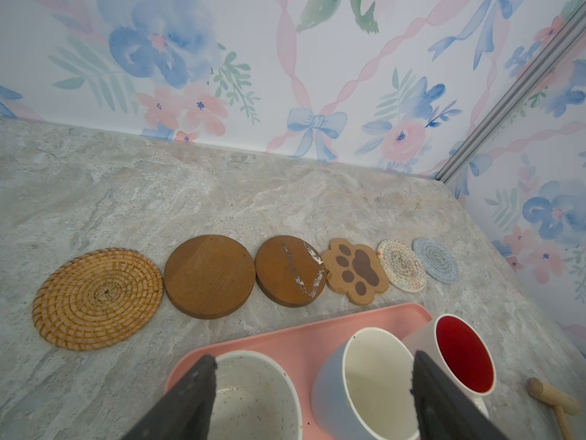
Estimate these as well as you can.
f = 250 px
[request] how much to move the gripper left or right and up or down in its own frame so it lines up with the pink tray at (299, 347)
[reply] left: 1.3 cm, down: 16.9 cm
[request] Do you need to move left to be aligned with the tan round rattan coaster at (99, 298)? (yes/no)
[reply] yes
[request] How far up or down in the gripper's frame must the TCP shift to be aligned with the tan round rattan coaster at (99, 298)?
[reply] down: 9.1 cm
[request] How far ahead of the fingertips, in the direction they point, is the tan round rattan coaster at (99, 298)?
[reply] about 13.2 cm
